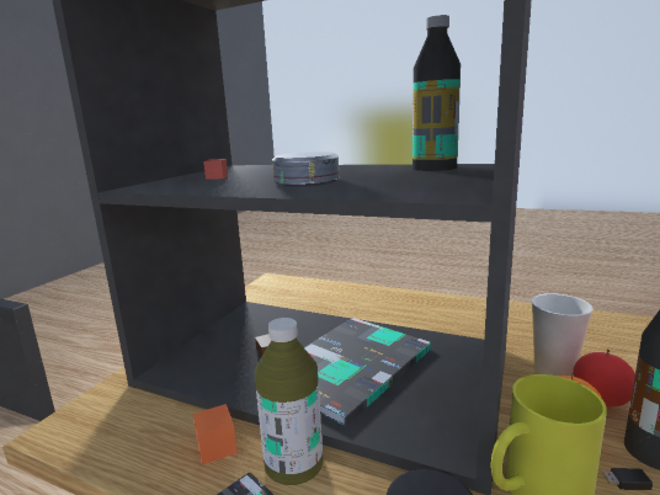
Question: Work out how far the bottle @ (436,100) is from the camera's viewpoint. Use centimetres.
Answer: 57.4

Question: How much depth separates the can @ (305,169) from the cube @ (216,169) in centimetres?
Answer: 12.1

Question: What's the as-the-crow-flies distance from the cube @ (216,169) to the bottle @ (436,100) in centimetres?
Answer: 32.5

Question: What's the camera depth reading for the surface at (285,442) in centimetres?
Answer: 45.6

